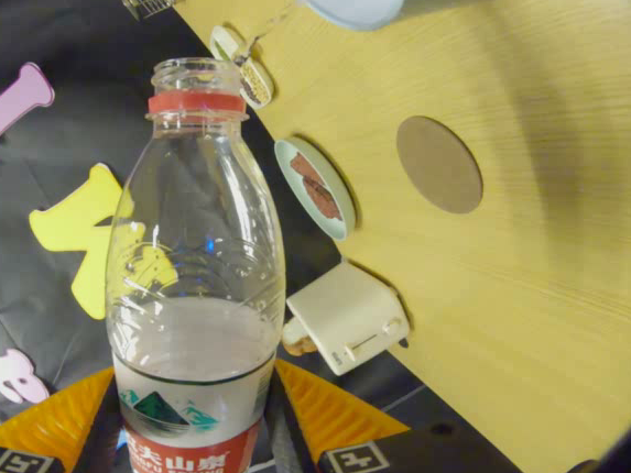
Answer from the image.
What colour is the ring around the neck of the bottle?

The ring around the bottle's neck is red.

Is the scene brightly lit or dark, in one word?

Bright

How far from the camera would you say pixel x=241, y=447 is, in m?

roughly 0.116 m

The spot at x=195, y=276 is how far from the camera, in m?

roughly 0.095 m

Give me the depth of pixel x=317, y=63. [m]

roughly 0.377 m

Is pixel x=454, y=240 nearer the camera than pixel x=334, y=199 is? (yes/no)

yes

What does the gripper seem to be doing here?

Holding a plastic bottle

